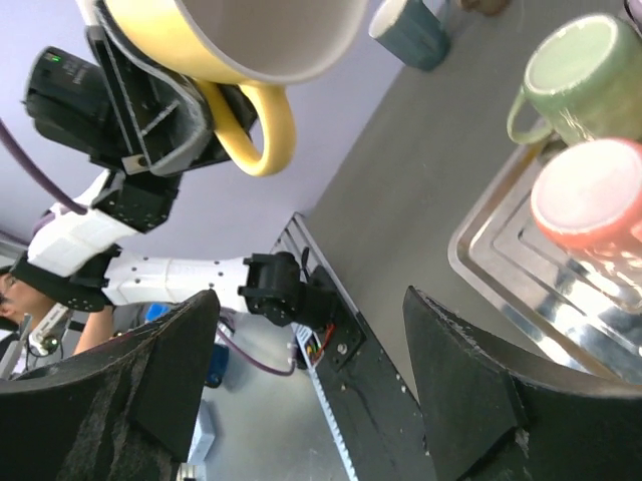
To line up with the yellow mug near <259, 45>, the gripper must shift left.
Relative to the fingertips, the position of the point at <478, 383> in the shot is lower.
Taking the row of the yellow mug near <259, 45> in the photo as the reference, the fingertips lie below it.
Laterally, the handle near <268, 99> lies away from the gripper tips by 1.5 cm left.
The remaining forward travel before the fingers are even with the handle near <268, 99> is 5.0 cm.
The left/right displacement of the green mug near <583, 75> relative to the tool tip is 20.8 cm right.
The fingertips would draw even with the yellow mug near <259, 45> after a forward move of 7.7 cm.
